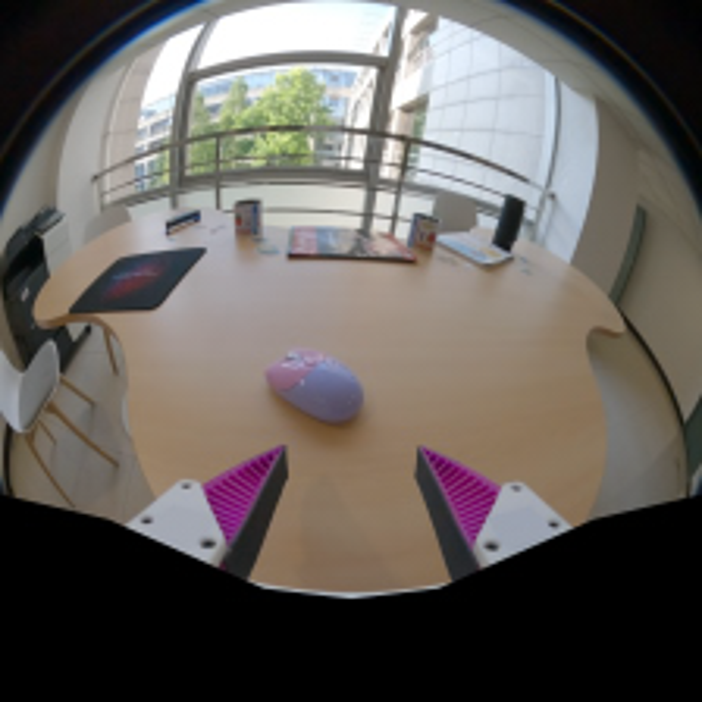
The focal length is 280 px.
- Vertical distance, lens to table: 22.1 cm.
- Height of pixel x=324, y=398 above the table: 2.8 cm.
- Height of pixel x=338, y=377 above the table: 3.7 cm.
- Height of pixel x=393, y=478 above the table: 0.0 cm.
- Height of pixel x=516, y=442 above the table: 0.0 cm.
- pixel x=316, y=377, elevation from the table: 3.7 cm.
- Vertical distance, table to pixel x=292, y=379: 2.9 cm.
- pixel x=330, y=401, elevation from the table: 2.6 cm.
